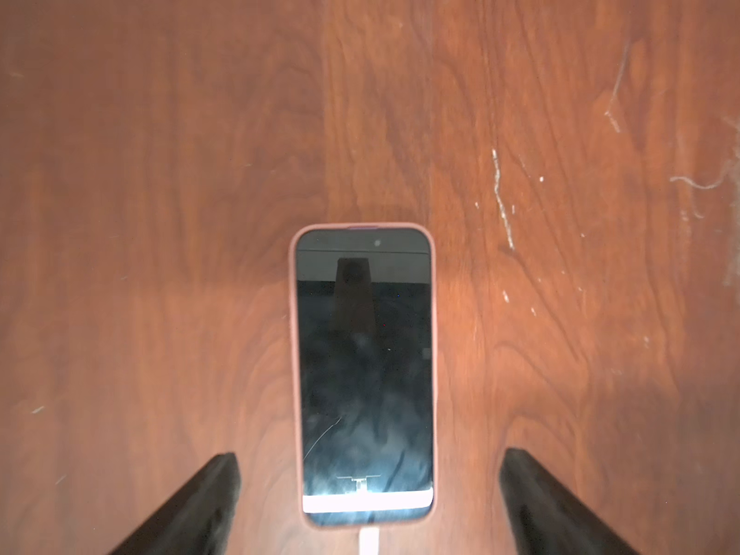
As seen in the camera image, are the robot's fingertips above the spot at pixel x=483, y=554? yes
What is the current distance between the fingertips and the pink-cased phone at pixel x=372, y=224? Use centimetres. 10.5
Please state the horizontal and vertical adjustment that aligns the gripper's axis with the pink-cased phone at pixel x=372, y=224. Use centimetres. left 0.1 / up 4.0
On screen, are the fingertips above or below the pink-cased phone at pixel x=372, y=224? below
